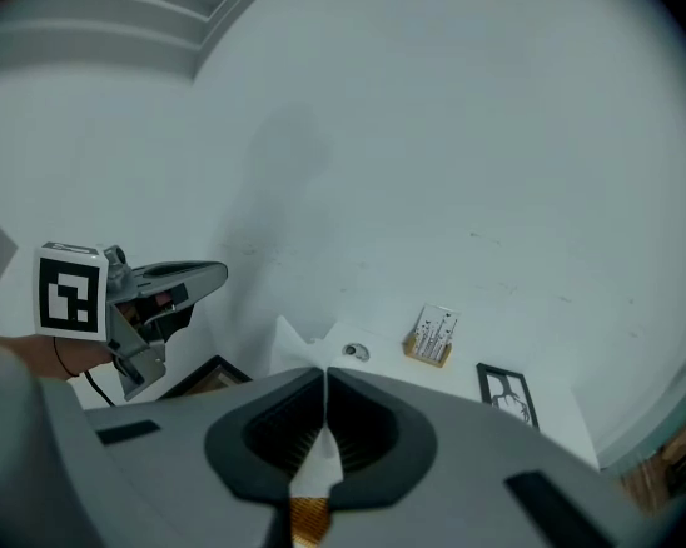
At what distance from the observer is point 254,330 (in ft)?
2.268

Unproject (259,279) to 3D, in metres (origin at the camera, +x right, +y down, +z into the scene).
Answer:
(-0.273, 0.018, 0.584)

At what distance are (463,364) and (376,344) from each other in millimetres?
244

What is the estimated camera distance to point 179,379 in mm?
714

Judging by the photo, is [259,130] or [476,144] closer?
[476,144]

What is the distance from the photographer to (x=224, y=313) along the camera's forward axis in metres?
0.742

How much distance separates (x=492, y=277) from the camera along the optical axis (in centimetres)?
34.6

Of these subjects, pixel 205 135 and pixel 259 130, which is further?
pixel 205 135

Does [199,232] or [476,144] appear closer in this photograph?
[476,144]

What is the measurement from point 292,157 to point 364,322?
1.519ft

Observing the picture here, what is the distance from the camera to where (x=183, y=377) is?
0.738 m

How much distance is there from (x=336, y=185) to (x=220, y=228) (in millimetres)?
453

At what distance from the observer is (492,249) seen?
0.330m

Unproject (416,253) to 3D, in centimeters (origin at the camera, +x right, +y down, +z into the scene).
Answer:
(15.7, -4.4, 39.3)

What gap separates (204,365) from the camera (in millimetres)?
860

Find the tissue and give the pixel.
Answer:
(318,466)

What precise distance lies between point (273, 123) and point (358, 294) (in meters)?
0.499

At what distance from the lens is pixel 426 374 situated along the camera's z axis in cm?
39.9
